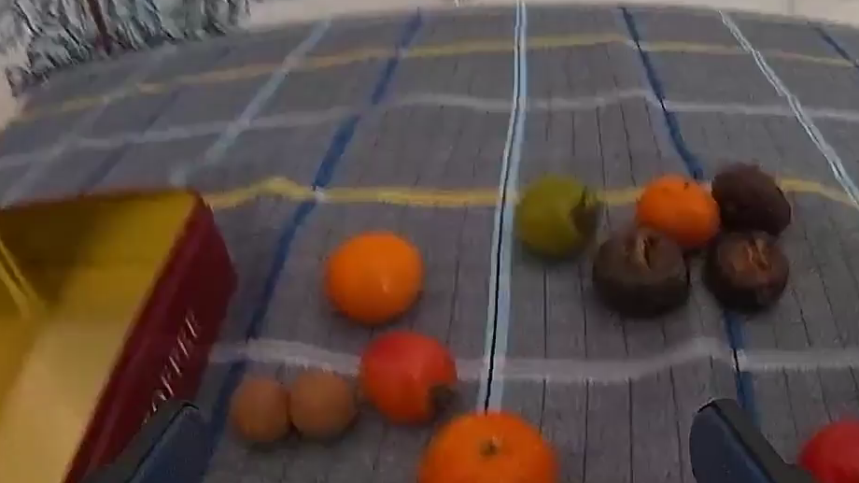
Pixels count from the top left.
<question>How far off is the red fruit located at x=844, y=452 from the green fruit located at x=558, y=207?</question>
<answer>7 inches</answer>
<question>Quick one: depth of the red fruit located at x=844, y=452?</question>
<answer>6 inches</answer>
